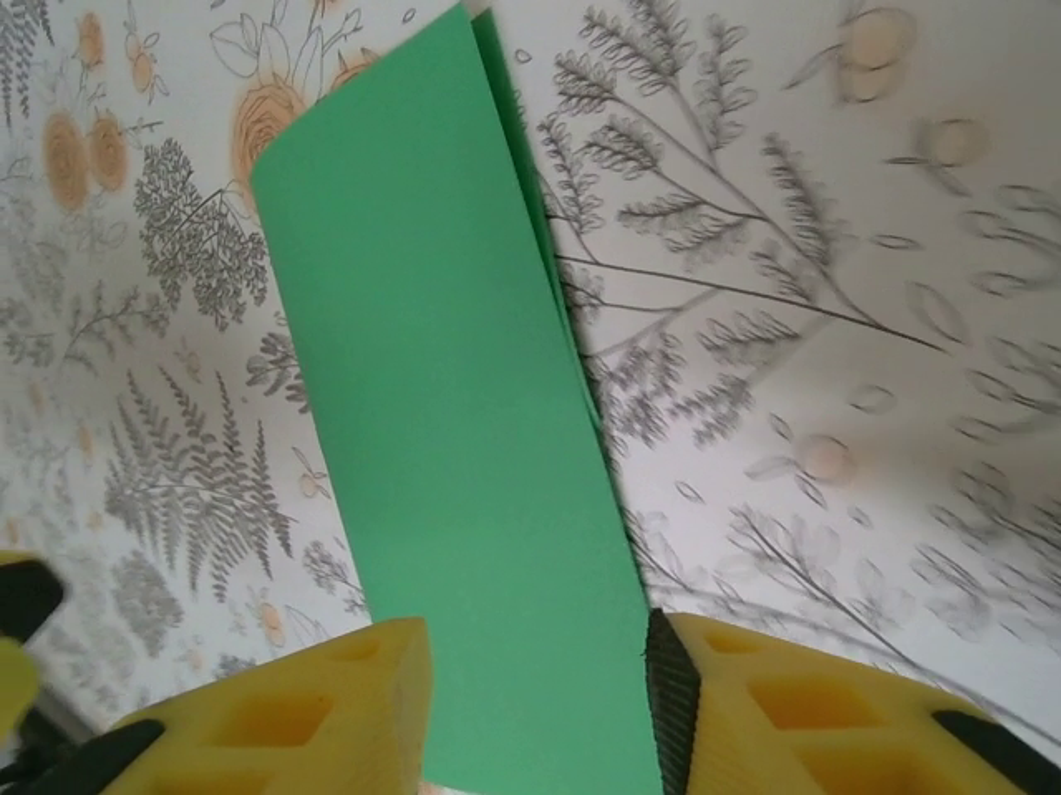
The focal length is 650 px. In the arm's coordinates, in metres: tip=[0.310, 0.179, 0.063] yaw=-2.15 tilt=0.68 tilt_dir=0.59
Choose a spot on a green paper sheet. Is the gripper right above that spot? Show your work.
Green paper sheet: at (455, 429)
Going straight down, the gripper lands at: (691, 525)
Error right in the image ≈ -0.064 m
Error up in the image ≈ 0.013 m
Image right, in the arm's axes = (cos(yaw), sin(yaw)) = (cos(-2.15), sin(-2.15)) = (-0.547, -0.837)
Image up, in the arm's axes = (-sin(yaw), cos(yaw)) = (0.837, -0.547)
Move = error right × image right + error up × image up = -0.064 × (-0.547, -0.837) + 0.013 × (0.837, -0.547) = (0.046, 0.046) m
New position = tip + move = (0.310, 0.179) + (0.046, 0.046) = (0.356, 0.225) m
Length of the move = √(0.046² + 0.046²) = 0.065 m
Lined up (within 0.02 m)? 0.065 ≥ 0.02, so no
